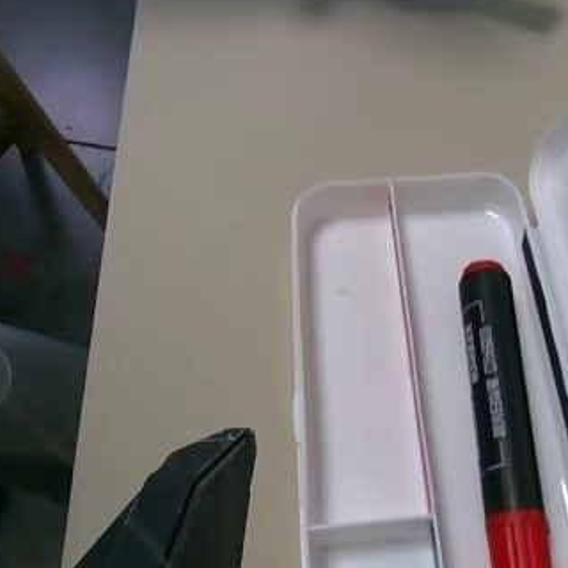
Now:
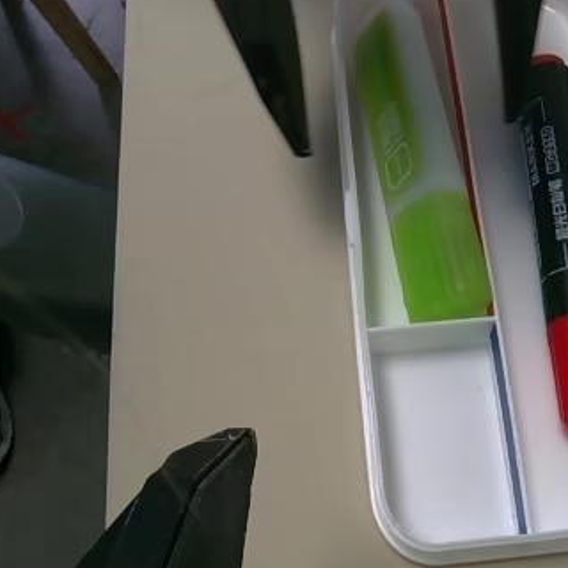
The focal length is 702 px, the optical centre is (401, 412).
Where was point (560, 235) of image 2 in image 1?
[496, 432]
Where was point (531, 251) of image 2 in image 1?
[471, 449]
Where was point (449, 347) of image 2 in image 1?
[392, 539]
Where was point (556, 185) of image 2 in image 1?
[493, 384]
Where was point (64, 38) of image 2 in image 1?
[77, 193]
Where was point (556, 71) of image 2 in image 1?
[494, 275]
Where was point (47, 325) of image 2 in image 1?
[27, 481]
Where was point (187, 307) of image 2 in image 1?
hidden
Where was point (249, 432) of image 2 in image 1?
on the gripper
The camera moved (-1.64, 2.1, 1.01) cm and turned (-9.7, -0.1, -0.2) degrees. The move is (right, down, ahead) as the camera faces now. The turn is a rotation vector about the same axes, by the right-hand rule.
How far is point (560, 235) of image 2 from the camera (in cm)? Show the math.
Match in image 1: (496, 432)
Lens distortion: small
Without the rotation = (496, 432) rotated by (9.7, 0.1, 0.2) degrees = (498, 313)
Shift in y = 313 - 235 = 78 px
Pixels from centre = 313 - 412 = -99 px
Depth = (focal length · move down - pixels from centre · move ahead) / shift = (702 · 2.1 - (-99) · 1.01) / 78 = (1474.2 - (-99.99)) / 78 = 1574.19 / 78 = 20.2 cm
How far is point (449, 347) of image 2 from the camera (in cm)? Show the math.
Match in image 1: (392, 539)
Lens distortion: small
Without the rotation = (392, 539) rotated by (9.7, 0.1, 0.2) degrees = (393, 419)
Shift in y = 419 - 347 = 72 px
Pixels from centre = 419 - 412 = 7 px
Depth = (focal length · move down - pixels from centre · move ahead) / shift = (702 · 2.1 - 7 · 1.01) / 72 = (1474.2 - 7.07) / 72 = 1467.13 / 72 = 20.4 cm
